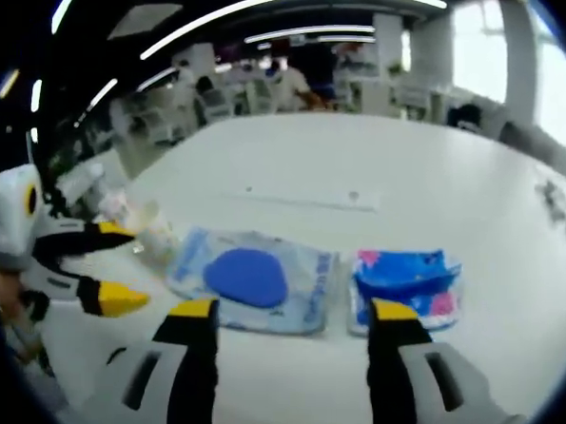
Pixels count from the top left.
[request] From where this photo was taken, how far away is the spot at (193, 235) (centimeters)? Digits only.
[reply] 27.4
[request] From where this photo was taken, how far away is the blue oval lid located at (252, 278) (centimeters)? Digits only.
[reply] 22.7
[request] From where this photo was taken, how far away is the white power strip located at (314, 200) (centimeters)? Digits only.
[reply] 33.9
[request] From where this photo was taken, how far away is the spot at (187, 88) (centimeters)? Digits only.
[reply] 248.3
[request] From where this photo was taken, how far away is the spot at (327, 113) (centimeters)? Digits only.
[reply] 76.6
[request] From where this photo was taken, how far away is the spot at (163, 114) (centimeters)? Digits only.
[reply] 225.2
